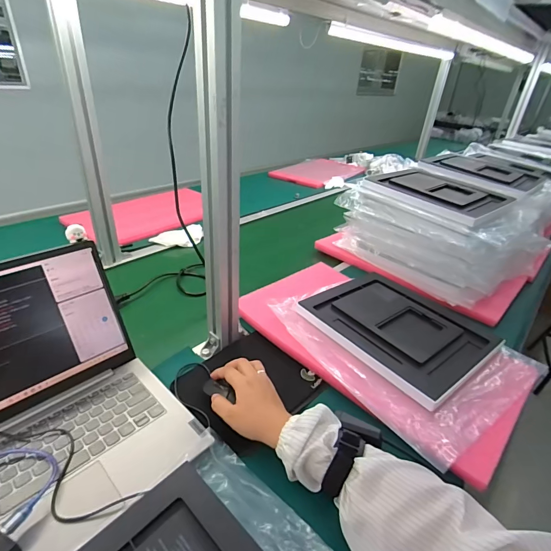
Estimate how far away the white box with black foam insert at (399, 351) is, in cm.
65.6
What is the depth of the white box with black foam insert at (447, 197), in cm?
87.0
